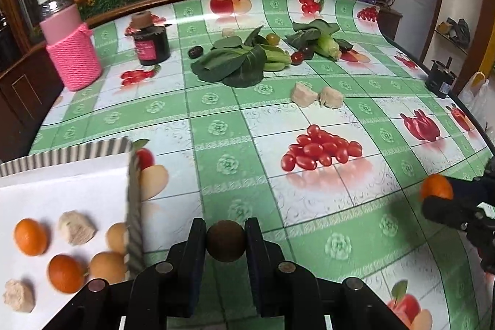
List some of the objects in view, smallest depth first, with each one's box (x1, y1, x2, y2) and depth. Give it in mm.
- brown egg: [106, 222, 128, 255]; 142 mm
- brown egg: [139, 164, 169, 201]; 198 mm
- red tomato: [318, 154, 332, 167]; 200 mm
- red tomato: [297, 156, 317, 170]; 201 mm
- red tomato: [281, 153, 296, 172]; 202 mm
- red tomato: [335, 148, 348, 163]; 203 mm
- red tomato: [303, 143, 324, 158]; 208 mm
- red tomato: [287, 144, 304, 157]; 210 mm
- red tomato: [297, 134, 313, 147]; 217 mm
- red tomato: [307, 124, 320, 139]; 224 mm
- dark glass jar: [125, 11, 170, 66]; 309 mm

